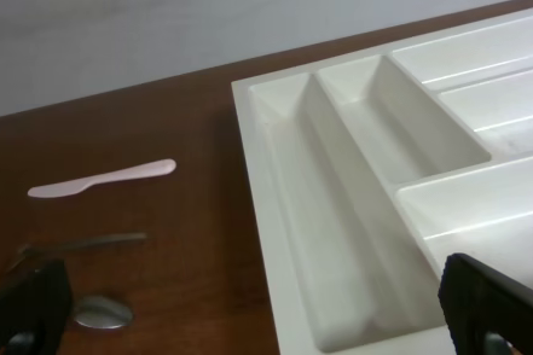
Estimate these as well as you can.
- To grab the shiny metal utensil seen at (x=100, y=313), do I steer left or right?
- I'm going with left.
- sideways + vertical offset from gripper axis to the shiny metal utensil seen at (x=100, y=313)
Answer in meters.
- You'd move 0.113 m to the left and 0.165 m down.
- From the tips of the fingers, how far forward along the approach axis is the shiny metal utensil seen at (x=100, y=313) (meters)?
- 0.126 m along the approach axis.
